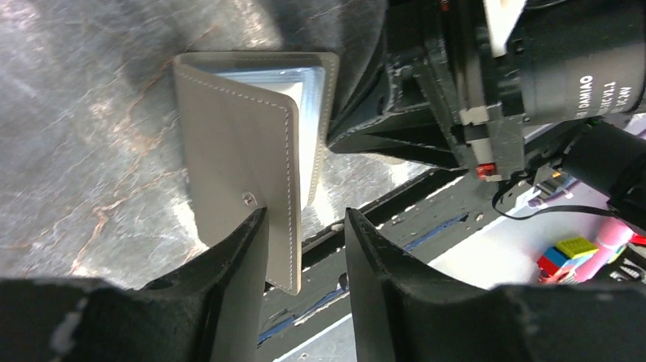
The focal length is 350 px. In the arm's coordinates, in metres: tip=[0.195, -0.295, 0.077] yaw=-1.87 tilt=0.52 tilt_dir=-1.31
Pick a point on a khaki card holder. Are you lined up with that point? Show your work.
Khaki card holder: at (238, 138)
Where the gripper would land: (255, 141)
Offset right in the image ≈ -0.020 m
Offset up in the image ≈ 0.030 m
Image right, in the arm's axes = (cos(yaw), sin(yaw)) = (cos(-1.87), sin(-1.87)) = (-0.295, -0.956)
Image up, in the arm's axes = (-sin(yaw), cos(yaw)) = (0.956, -0.295)
Move = offset right · image right + offset up · image up = -0.020 · (-0.295, -0.956) + 0.030 · (0.956, -0.295) = (0.035, 0.010) m
New position = tip + move = (0.195, -0.295) + (0.035, 0.010) = (0.230, -0.285) m
Distance to move = √(0.035² + 0.010²) = 0.036 m
Lined up (within 0.02 m)? 0.036 ≥ 0.02, so no
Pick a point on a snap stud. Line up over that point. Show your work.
Snap stud: at (246, 196)
Where the gripper would land: (255, 141)
Offset right in the image ≈ -0.020 m
Offset up in the image ≈ 0.001 m
Image right, in the arm's axes = (cos(yaw), sin(yaw)) = (cos(-1.87), sin(-1.87)) = (-0.295, -0.956)
Image up, in the arm's axes = (-sin(yaw), cos(yaw)) = (0.956, -0.295)
Move = offset right · image right + offset up · image up = -0.020 · (-0.295, -0.956) + 0.001 · (0.956, -0.295) = (0.007, 0.019) m
New position = tip + move = (0.195, -0.295) + (0.007, 0.019) = (0.202, -0.276) m
Distance to move = √(0.007² + 0.019²) = 0.02025 m
Lined up before the move (within 0.02 m)? 0.02025 ≥ 0.02, so no
